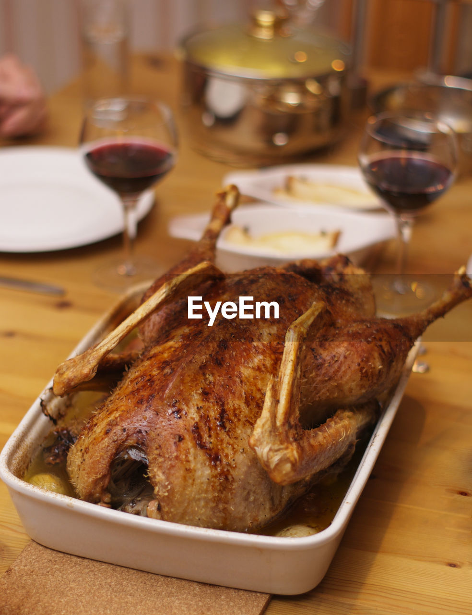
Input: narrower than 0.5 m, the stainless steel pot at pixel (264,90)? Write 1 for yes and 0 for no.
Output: 1
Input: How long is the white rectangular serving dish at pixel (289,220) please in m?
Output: 0.26 m
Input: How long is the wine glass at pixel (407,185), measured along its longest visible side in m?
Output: 0.22 m
